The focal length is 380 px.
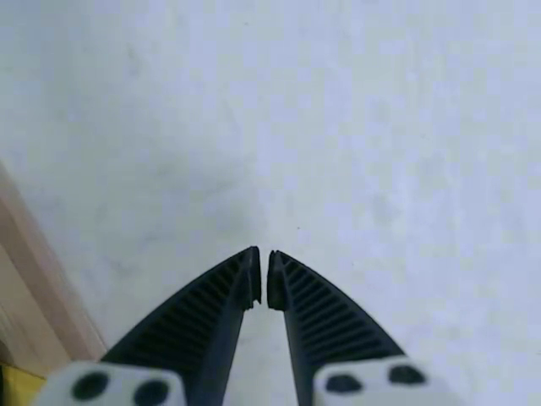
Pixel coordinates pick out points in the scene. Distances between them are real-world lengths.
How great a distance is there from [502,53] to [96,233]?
15.8 centimetres

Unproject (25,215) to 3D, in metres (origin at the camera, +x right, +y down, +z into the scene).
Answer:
(-0.098, 0.005, 0.148)

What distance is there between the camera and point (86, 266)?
15.2 centimetres

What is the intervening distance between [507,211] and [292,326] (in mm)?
90

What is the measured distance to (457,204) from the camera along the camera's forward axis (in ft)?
0.441

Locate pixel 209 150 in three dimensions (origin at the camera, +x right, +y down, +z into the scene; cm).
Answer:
(-2.5, -1.9, 13.6)

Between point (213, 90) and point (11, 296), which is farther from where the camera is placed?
point (11, 296)

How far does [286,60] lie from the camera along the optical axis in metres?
0.126

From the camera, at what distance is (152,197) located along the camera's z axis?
0.468 feet

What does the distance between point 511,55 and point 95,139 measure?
0.146m

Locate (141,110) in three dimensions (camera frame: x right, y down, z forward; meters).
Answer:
(-0.049, -0.033, 0.135)

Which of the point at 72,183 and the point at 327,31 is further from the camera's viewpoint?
the point at 72,183

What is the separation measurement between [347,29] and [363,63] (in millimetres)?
12

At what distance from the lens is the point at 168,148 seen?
0.138 m

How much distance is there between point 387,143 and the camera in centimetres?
13.2

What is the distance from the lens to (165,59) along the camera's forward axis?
0.130 meters

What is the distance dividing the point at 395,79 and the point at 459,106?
2.4 cm

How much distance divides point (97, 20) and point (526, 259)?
0.561ft

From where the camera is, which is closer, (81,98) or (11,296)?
(81,98)

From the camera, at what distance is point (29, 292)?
15.6 centimetres

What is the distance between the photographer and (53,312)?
158 millimetres
